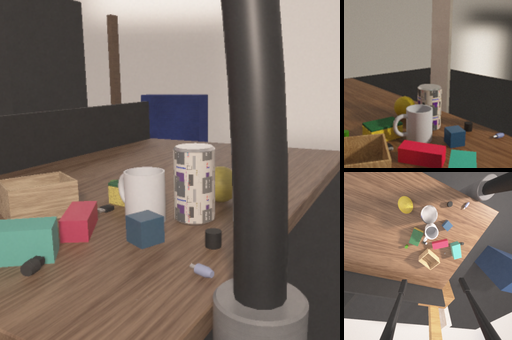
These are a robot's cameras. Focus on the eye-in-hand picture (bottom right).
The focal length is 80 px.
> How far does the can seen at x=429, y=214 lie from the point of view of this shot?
0.291m.
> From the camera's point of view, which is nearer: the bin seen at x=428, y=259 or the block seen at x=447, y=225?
The block.
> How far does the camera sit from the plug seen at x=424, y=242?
0.474m.
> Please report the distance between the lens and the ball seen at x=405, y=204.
0.318m.
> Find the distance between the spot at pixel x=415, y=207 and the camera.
0.380m.
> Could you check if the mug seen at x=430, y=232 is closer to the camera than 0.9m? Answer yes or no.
Yes.
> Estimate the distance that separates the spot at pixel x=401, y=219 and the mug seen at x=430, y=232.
0.172m.
